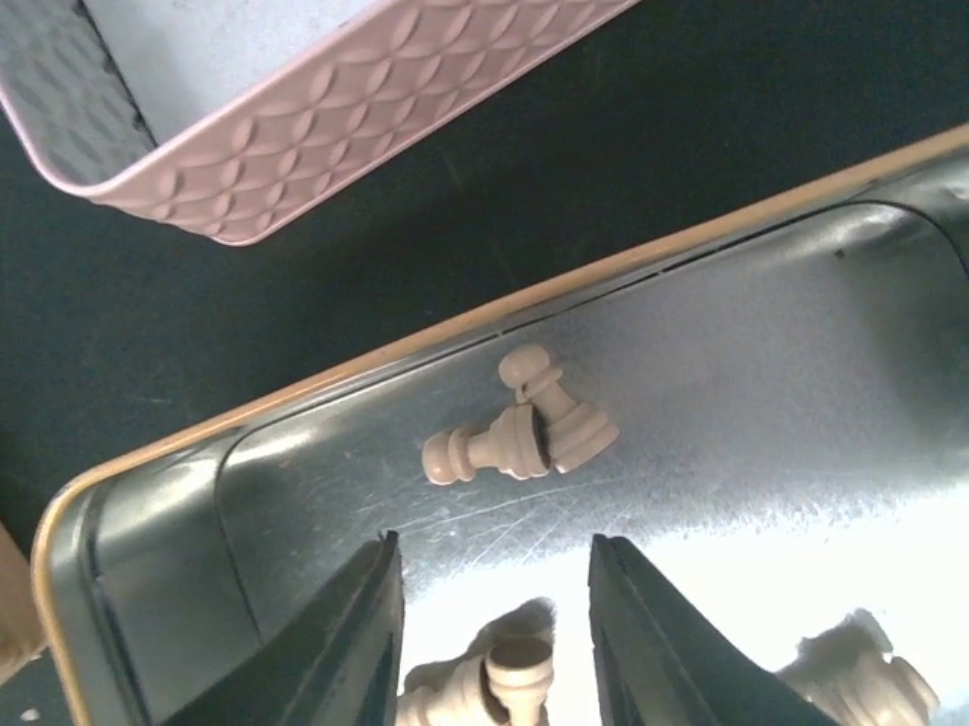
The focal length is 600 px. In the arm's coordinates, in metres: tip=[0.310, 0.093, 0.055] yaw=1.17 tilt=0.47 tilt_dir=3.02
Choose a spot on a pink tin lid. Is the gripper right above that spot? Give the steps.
Pink tin lid: pixel (303, 136)
Spot straight below the gripper: (521, 505)
Gap right in the image ≈ -0.041 m
Gap up in the image ≈ 0.078 m
Image right, in the arm's axes = (cos(yaw), sin(yaw)) = (cos(1.17), sin(1.17)) = (0.390, 0.921)
Image up, in the arm's axes = (-sin(yaw), cos(yaw)) = (-0.921, 0.390)
Move = gap right × image right + gap up × image up = -0.041 × (0.390, 0.921) + 0.078 × (-0.921, 0.390) = (-0.088, -0.007) m
Goal = tip + move = (0.310, 0.093) + (-0.088, -0.007) = (0.222, 0.086) m
Length of the move = √((-0.088)² + (-0.007)²) = 0.088 m
Lined up (within 0.02 m)? 0.088 ≥ 0.02, so no
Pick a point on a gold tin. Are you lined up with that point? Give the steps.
Gold tin: pixel (303, 390)
Spot straight below the gripper: (521, 505)
Gap right in the image ≈ -0.029 m
Gap up in the image ≈ 0.029 m
Image right, in the arm's axes = (cos(yaw), sin(yaw)) = (cos(1.17), sin(1.17)) = (0.390, 0.921)
Image up, in the arm's axes = (-sin(yaw), cos(yaw)) = (-0.921, 0.390)
Move = gap right × image right + gap up × image up = -0.029 × (0.390, 0.921) + 0.029 × (-0.921, 0.390) = (-0.038, -0.015) m
Goal = tip + move = (0.310, 0.093) + (-0.038, -0.015) = (0.272, 0.078) m
Length of the move = √((-0.038)² + (-0.015)²) = 0.041 m
Lined up (within 0.02 m)? 0.041 ≥ 0.02, so no
